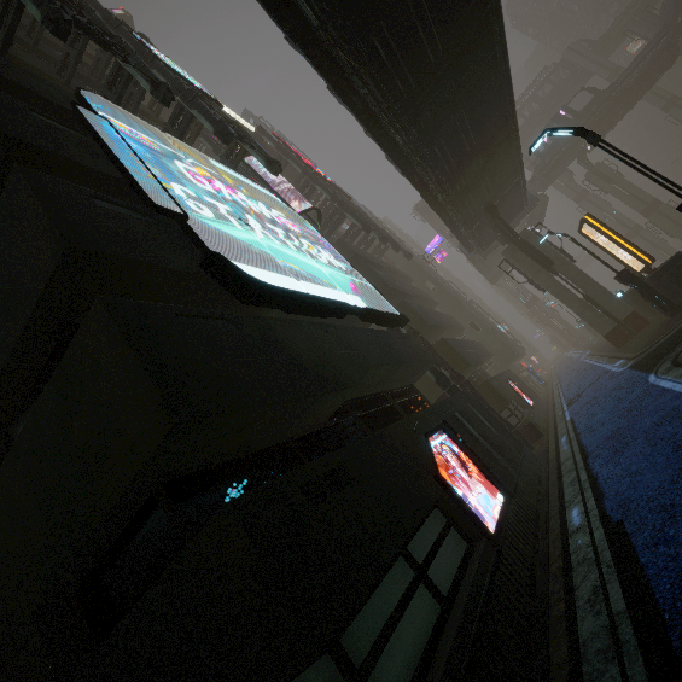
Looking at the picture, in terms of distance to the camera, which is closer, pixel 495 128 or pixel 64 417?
pixel 64 417

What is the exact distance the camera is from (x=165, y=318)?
17.6ft

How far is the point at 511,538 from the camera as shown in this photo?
700 cm

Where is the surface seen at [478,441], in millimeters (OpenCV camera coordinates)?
(3673, 2659, 10177)

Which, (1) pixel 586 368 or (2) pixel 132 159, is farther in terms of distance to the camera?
(1) pixel 586 368

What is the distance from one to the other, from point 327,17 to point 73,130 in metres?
6.18

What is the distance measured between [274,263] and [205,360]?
478cm

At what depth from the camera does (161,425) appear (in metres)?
4.21

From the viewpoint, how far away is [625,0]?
7668cm

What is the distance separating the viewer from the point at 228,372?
535cm

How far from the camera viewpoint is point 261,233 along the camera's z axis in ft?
35.5

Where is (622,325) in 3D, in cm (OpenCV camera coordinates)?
(1638, -93, 2192)

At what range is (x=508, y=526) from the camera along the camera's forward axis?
24.0ft

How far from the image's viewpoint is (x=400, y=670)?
3.97 m

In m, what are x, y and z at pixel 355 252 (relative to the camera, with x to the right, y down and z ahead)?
(0.86, -5.10, 22.22)

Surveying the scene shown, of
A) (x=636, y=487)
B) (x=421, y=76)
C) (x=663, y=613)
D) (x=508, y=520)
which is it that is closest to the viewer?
(x=663, y=613)

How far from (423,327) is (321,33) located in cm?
1363

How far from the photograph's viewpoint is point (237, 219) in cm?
1033

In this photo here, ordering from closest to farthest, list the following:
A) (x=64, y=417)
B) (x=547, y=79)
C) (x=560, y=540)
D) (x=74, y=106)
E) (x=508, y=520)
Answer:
(x=64, y=417)
(x=560, y=540)
(x=508, y=520)
(x=74, y=106)
(x=547, y=79)

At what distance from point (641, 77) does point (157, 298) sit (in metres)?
57.4

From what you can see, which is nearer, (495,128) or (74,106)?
(74,106)

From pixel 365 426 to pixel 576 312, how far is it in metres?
19.8

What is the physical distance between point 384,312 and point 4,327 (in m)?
9.71
